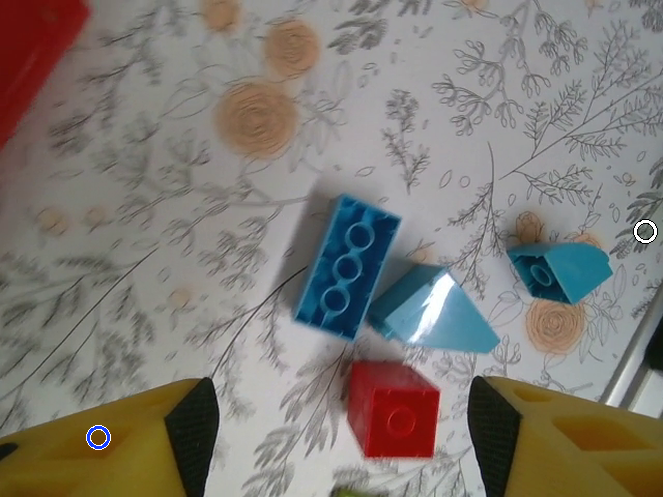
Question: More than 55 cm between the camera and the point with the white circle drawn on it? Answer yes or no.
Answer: no

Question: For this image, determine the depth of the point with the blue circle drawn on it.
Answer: about 7.0 cm

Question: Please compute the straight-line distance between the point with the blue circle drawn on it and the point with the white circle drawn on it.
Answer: about 29.4 cm

